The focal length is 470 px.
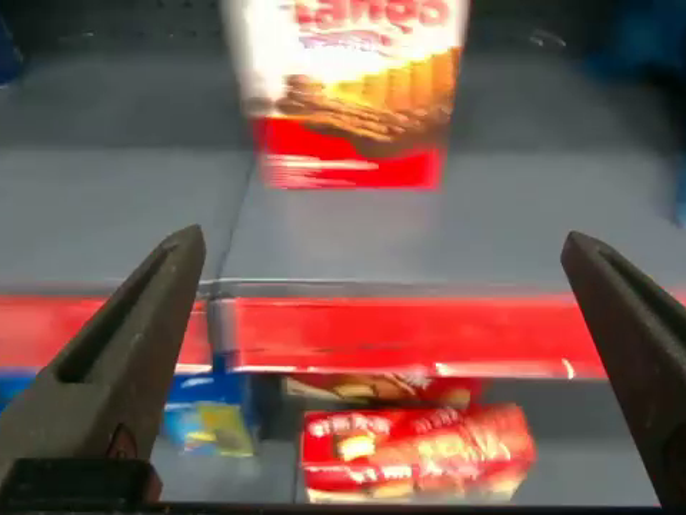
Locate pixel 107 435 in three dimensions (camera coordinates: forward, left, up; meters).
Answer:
(0.073, 0.036, -0.027)

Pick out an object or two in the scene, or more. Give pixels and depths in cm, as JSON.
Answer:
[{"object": "red pack", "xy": [420, 444], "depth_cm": 48.2}]

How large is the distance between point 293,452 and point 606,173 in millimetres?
464

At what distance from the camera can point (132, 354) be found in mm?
82

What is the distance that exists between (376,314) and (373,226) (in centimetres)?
5.9

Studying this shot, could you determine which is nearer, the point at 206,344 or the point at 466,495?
the point at 206,344

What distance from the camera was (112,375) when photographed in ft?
0.253

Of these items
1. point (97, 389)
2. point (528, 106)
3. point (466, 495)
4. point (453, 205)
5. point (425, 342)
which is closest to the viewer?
point (97, 389)

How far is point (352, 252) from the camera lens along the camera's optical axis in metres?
0.251

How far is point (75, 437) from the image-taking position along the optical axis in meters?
0.067

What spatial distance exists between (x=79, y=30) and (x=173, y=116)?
0.168 meters

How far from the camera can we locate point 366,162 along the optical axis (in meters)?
0.279

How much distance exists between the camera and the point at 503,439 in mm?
483

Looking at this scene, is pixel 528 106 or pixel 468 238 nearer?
pixel 468 238

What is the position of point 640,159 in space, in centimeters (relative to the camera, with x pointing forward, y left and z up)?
(31.3, -20.4, 6.7)

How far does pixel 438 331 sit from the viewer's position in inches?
8.92

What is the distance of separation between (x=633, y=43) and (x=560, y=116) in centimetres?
11.6

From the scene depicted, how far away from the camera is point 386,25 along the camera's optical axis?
0.226 meters
